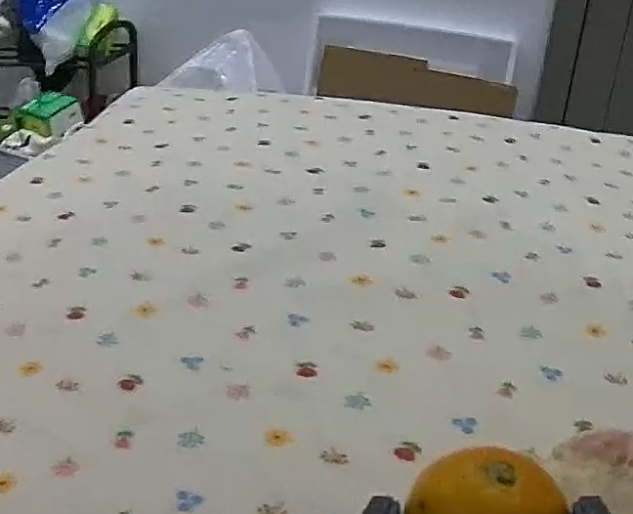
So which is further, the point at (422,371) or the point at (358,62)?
The point at (358,62)
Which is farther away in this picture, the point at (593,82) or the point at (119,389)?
The point at (593,82)
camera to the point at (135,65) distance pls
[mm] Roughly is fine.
~1786 mm
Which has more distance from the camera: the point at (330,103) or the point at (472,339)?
The point at (330,103)
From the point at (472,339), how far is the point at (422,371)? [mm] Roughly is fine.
~26 mm
